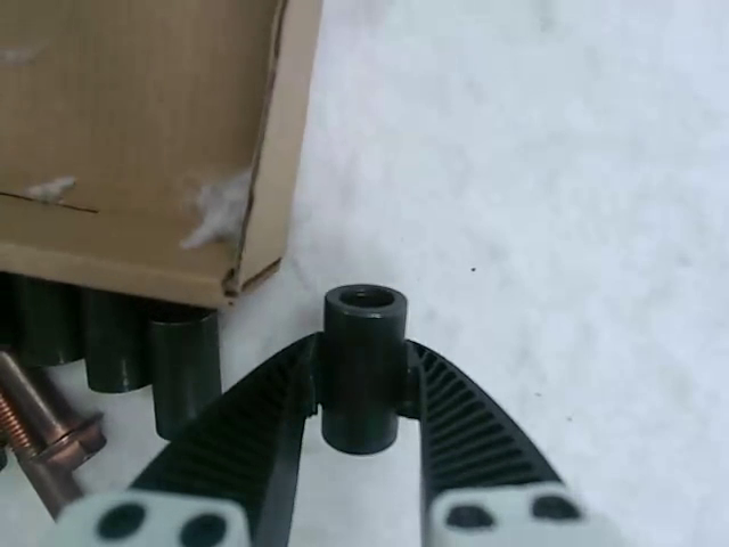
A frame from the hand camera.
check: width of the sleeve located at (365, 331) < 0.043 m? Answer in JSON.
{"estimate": true}
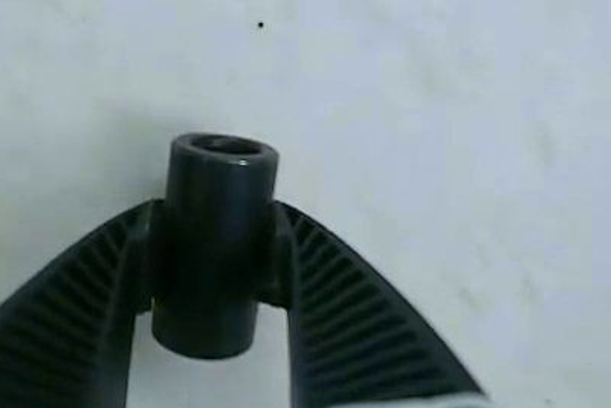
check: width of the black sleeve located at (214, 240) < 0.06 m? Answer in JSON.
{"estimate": true}
